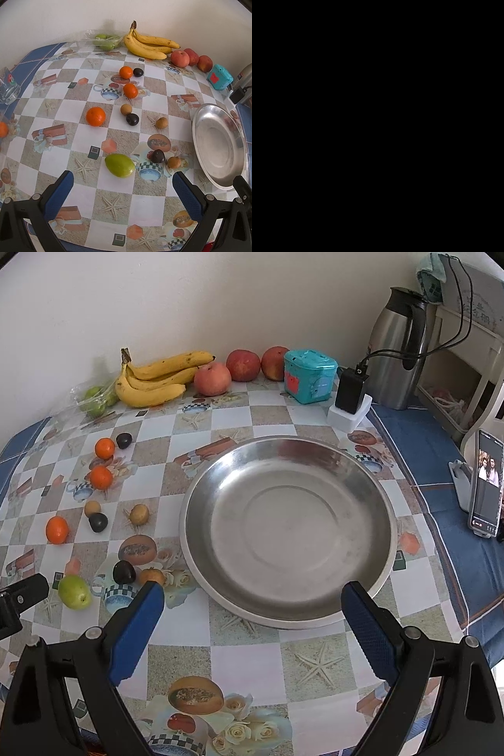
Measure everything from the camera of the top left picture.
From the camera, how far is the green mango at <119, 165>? 186 mm
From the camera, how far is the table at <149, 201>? 187 mm
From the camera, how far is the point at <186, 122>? 274 mm
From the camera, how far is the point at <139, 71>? 310 mm
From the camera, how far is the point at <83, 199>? 178 mm
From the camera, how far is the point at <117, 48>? 406 mm
